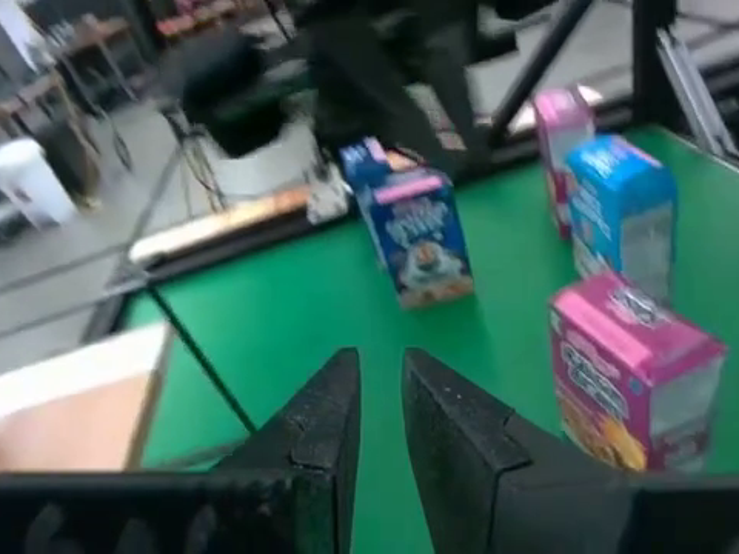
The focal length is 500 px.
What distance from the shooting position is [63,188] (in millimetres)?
3692

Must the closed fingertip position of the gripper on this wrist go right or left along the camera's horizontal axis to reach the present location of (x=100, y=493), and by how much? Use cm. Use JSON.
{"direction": "left", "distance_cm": 2.1}

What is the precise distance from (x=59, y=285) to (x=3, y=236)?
1.48m

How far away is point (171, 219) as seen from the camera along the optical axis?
302.6cm

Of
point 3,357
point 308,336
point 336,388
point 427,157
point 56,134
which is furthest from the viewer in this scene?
point 56,134

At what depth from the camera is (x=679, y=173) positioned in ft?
1.74

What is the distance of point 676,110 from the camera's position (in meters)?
0.58

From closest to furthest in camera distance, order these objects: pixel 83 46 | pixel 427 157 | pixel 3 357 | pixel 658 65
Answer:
1. pixel 427 157
2. pixel 658 65
3. pixel 3 357
4. pixel 83 46

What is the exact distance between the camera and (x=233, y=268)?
65.3 centimetres

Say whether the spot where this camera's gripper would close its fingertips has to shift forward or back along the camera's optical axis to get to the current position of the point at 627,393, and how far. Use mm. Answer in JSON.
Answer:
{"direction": "forward", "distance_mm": 129}

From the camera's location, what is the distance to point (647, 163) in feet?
1.11

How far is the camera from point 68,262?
117.33 inches

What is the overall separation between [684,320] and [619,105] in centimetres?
50.5

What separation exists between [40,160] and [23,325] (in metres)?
1.47

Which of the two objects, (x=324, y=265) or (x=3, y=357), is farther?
(x=3, y=357)

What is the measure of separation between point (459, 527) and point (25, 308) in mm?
3249

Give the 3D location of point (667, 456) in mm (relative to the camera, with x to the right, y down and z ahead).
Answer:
(147, 89, 254)

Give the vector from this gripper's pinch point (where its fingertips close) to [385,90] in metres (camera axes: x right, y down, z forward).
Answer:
(0.003, -0.091, 0.080)

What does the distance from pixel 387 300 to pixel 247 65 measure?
0.34 meters

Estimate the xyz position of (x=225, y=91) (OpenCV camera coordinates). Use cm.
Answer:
(-6.0, -7.7, 20.4)

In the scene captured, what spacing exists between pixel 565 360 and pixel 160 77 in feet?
0.81

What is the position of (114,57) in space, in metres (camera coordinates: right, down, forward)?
(-2.515, -2.166, 4.738)

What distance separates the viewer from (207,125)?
214mm

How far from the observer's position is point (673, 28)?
0.57 meters

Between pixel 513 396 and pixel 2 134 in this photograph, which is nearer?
pixel 513 396

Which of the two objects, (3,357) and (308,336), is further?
(3,357)

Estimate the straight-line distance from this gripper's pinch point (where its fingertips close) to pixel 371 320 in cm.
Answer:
38.3
